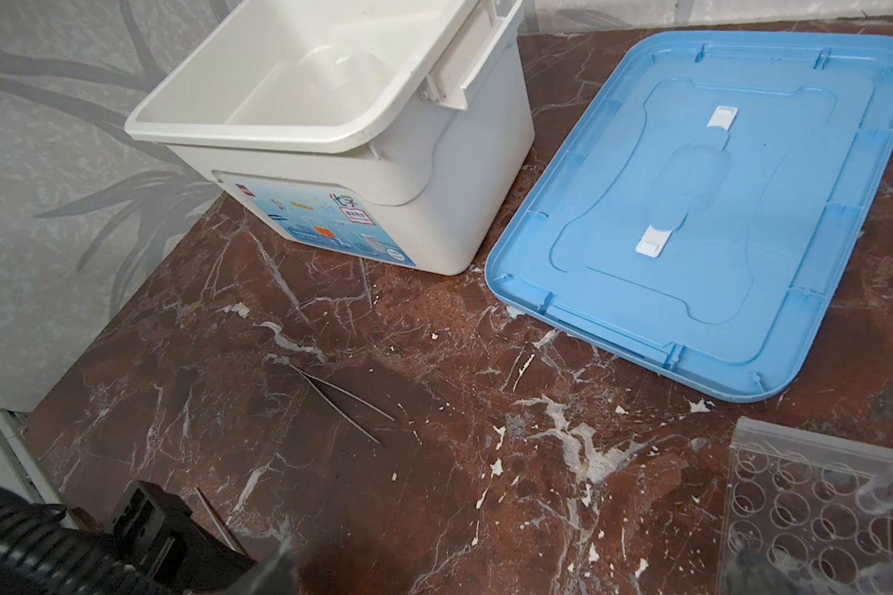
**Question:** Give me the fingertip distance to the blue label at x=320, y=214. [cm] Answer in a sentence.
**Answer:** The distance separating the blue label at x=320, y=214 from the fingertips is 36.8 cm.

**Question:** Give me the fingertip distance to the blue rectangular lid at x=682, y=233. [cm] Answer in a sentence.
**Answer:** The distance separating the blue rectangular lid at x=682, y=233 from the fingertips is 31.0 cm.

